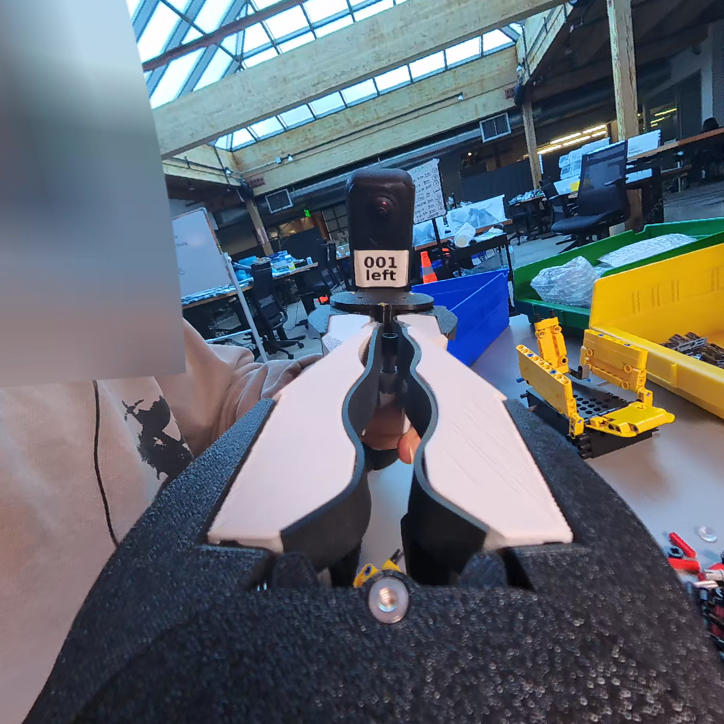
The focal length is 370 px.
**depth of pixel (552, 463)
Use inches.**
~2.9 in

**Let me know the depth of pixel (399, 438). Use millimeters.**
~258 mm

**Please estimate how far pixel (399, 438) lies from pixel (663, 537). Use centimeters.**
~17.4 cm

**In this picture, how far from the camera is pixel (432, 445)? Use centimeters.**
~8.0 cm

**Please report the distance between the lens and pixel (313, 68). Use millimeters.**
~4619 mm

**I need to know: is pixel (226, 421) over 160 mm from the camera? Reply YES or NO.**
YES

